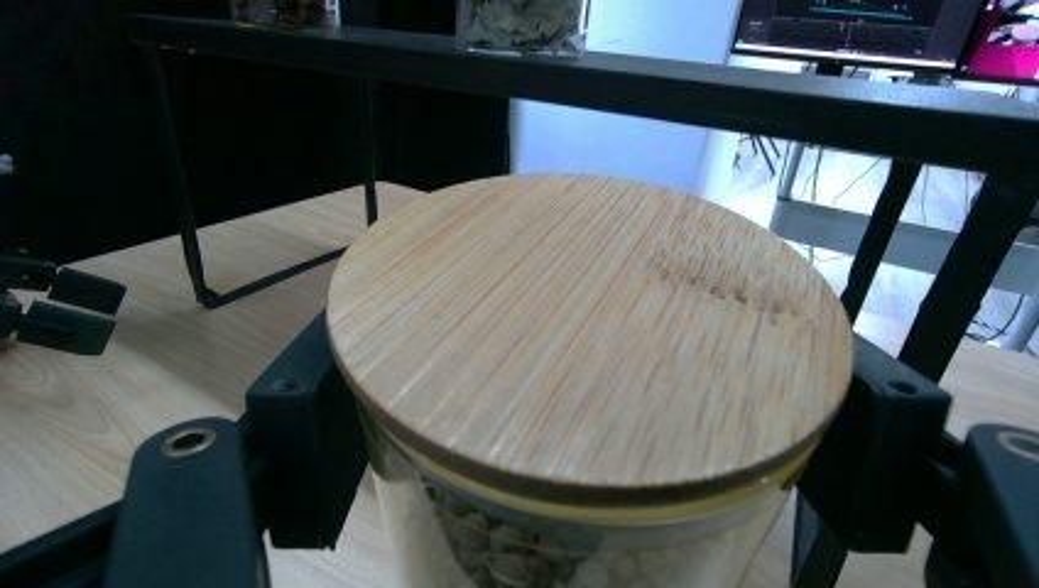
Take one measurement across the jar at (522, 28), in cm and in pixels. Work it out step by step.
True size: about 6.0 cm
Endpoints: (457, 28), (584, 28)
Apparent size = 584 - 457 = 127 px
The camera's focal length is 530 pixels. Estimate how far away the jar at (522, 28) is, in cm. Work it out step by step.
Depth = focal length * true size / apparent size = 530 * 6.0 / 127 = 25.0 cm
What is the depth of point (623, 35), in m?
1.75
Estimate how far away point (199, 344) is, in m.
0.40
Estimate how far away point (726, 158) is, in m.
2.18
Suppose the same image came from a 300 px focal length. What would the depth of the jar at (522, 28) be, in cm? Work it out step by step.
Depth = focal length * true size / apparent size = 300 * 6.0 / 127 = 14.2 cm
